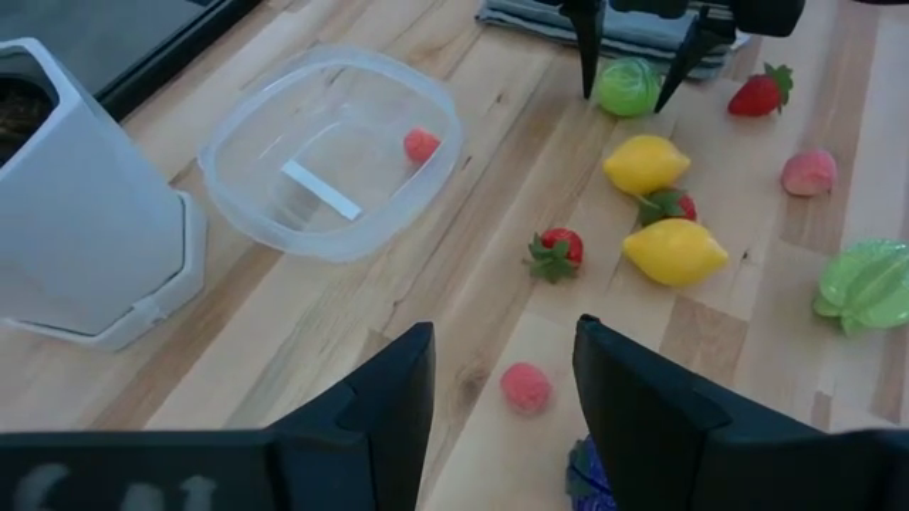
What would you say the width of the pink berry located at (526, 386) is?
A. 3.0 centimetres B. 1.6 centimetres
A.
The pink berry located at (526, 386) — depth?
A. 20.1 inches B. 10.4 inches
B.
